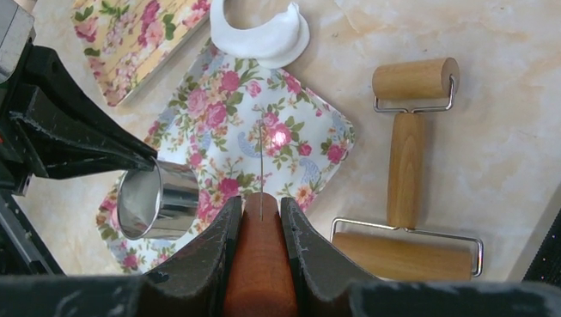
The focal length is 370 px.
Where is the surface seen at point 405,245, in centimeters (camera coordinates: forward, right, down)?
(29.5, 9.8, 6.8)

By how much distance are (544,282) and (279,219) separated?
0.219 metres

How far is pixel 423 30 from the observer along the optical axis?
324 mm

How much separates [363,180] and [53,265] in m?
0.466

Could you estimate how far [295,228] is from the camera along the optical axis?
0.107m

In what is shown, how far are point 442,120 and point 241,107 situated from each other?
0.200 metres

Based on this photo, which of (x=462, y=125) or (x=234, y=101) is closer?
(x=462, y=125)

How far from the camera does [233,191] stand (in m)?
0.391

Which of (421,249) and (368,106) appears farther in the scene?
(368,106)

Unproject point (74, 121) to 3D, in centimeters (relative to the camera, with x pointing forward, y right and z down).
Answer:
(24.8, -14.0, -2.5)

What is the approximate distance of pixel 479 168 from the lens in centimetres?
29.2

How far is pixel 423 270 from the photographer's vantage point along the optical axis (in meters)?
0.278

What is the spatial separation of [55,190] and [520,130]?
1.901 ft

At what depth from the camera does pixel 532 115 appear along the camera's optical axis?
0.920ft

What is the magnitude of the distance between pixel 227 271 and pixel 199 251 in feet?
0.033

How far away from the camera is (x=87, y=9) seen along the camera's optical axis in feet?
1.808

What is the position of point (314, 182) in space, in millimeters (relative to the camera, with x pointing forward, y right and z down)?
(351, 32, 22)

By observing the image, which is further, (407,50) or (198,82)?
(198,82)

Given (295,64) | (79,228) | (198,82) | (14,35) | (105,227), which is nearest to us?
(14,35)

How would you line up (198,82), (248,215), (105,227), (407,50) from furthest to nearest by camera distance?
(105,227)
(198,82)
(407,50)
(248,215)

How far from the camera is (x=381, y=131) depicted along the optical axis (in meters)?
0.331

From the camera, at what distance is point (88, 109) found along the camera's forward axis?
0.259m

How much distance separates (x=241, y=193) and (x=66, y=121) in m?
0.187
